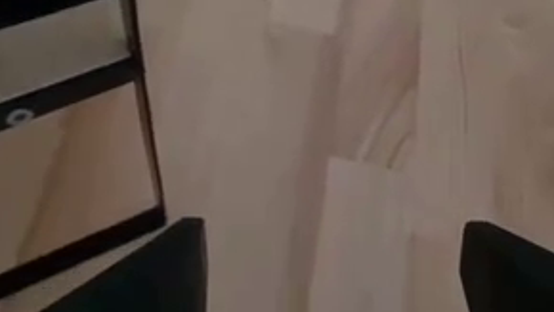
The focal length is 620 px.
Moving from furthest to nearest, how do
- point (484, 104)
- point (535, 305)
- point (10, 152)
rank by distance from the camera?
point (484, 104) > point (10, 152) > point (535, 305)

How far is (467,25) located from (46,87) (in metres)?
0.281

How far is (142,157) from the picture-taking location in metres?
0.308

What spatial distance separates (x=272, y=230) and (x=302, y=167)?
3.8 centimetres

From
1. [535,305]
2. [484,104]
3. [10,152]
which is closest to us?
[535,305]

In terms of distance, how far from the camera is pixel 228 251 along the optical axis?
0.295 metres

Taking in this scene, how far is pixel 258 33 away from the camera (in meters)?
0.347

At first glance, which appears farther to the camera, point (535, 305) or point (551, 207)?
point (551, 207)

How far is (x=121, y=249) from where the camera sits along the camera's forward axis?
0.293m

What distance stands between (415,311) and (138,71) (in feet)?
0.610

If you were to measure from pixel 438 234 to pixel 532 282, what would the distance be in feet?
0.779

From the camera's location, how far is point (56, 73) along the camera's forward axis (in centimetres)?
16.9

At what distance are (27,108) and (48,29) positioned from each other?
2.4 cm

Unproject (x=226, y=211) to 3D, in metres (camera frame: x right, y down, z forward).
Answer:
(-0.025, 0.027, 0.303)

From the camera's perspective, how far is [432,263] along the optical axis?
1.008 feet

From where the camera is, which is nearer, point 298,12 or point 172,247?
point 172,247

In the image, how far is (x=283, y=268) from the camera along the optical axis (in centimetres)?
29.5

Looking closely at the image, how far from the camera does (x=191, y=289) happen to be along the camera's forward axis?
0.294ft

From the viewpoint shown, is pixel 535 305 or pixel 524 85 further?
pixel 524 85

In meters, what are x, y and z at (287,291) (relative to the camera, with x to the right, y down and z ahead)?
(0.005, 0.063, 0.291)

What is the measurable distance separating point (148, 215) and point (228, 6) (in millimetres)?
130

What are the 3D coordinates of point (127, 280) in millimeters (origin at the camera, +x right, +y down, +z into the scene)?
(-19, 16, 79)

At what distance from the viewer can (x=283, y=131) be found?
12.77 inches
